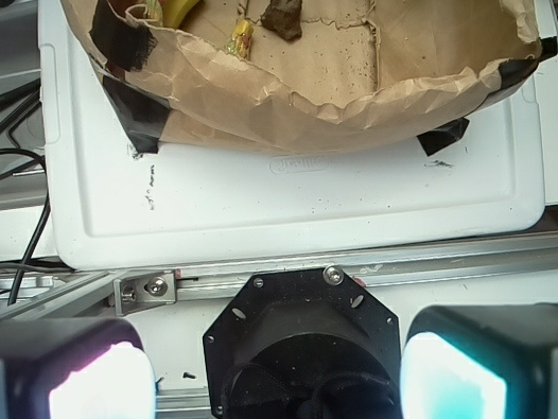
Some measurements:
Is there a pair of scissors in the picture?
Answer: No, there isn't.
Please give distance of the point at (x=204, y=35) from the metal rail at (x=420, y=260).
Answer: 249 mm
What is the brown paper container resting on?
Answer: A white plastic lid or tray.
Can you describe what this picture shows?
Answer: A black gripper with two glowing fingertips is seen from above, near metal rails and a white plastic surface holding an open brown paper container with black tape and a few small items inside.
The white tray at (x=293, y=207) closer than 200 mm to the lens?
Answer: nope
what depth is the metal rail at (x=420, y=260) at
Answer: 272 mm
